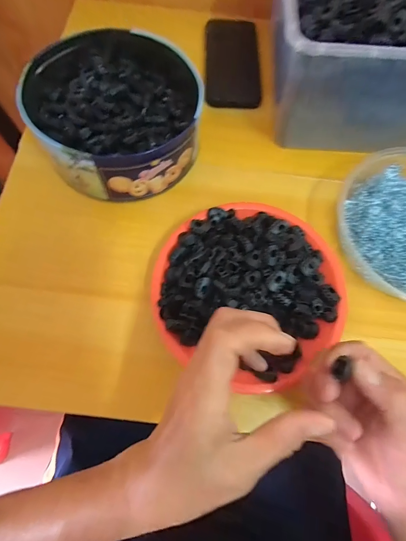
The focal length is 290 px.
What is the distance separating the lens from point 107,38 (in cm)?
37.6

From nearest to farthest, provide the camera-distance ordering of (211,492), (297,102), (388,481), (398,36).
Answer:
(211,492) → (388,481) → (398,36) → (297,102)

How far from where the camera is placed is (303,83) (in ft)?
0.987

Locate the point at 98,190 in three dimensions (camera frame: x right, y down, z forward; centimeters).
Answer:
(-12.2, -9.3, 34.1)

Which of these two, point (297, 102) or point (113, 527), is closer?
point (113, 527)

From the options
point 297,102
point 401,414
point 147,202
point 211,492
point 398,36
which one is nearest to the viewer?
point 211,492

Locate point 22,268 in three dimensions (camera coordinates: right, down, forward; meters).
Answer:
(-0.226, -0.003, 0.367)

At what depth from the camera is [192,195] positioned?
523 millimetres

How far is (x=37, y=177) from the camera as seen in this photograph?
38.0 cm

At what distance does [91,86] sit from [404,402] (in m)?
0.431

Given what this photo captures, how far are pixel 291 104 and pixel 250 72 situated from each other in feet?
0.568

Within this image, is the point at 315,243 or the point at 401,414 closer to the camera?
the point at 401,414

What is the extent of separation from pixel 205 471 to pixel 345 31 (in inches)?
14.83

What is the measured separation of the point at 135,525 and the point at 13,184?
365mm

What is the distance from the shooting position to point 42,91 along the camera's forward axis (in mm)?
359

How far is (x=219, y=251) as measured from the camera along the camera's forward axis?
0.965ft

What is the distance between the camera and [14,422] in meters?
0.734

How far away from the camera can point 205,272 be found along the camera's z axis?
0.287 metres

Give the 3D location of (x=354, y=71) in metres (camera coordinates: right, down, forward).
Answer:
(0.146, -0.192, 0.283)

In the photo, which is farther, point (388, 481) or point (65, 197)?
point (65, 197)

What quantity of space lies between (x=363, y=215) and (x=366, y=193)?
0.028 m

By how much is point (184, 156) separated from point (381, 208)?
0.228 metres

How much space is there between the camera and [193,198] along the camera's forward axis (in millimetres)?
525
